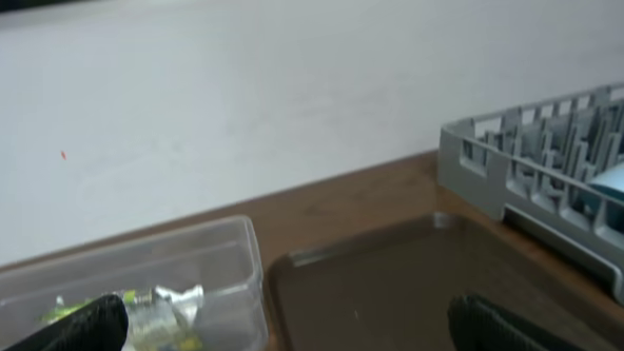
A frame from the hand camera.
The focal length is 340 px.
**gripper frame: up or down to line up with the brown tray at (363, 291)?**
down

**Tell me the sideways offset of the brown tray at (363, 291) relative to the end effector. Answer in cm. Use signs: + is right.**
8.8

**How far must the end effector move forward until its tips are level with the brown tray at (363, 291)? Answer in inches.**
9.5

